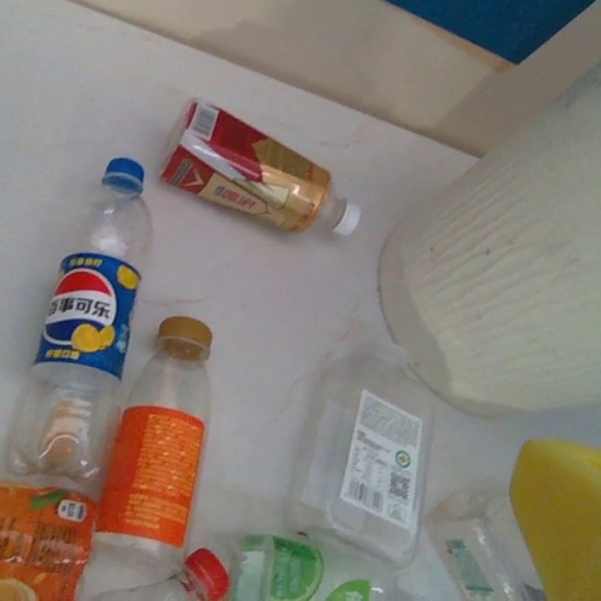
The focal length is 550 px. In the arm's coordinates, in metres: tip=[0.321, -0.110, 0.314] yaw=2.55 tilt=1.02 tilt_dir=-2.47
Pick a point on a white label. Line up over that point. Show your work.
White label: pixel (374, 454)
Going straight down, the gripper lands at: (37, 533)
Offset right in the picture ≈ 0.229 m
Offset up in the picture ≈ 0.056 m
Picture right, in the arm's axes = (cos(yaw), sin(yaw)) = (cos(2.55), sin(2.55)) = (-0.830, 0.558)
Picture up, in the arm's axes = (-sin(yaw), cos(yaw)) = (-0.558, -0.830)
Move = offset right × picture right + offset up × picture up = 0.229 × (-0.830, 0.558) + 0.056 × (-0.558, -0.830) = (-0.221, 0.081) m
Goal = tip + move = (0.321, -0.110) + (-0.221, 0.081) = (0.100, -0.029) m
Length of the move = √((-0.221)² + 0.081²) = 0.235 m
Lined up before the move (within 0.02 m)? 0.235 ≥ 0.02, so no
